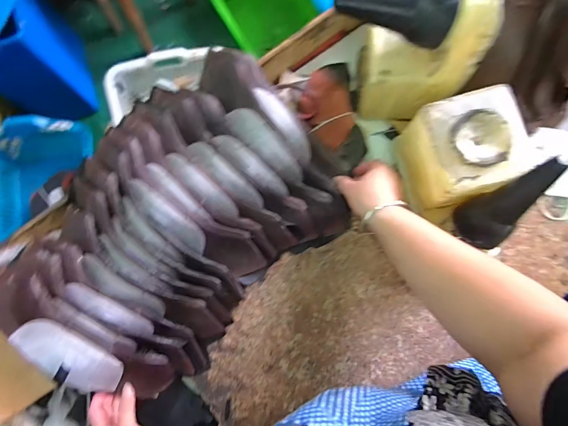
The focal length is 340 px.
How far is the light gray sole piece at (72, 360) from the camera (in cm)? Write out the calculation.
Edge pixels: (16, 329), (117, 389)
Actual size ≈ 15.3 cm
Size in the image = √((117 - 16)² + (389 - 329)²) = 117 px
Distance = focal length · actual size / size in the image = 340 · 15.3 / 117 = 44.5 cm
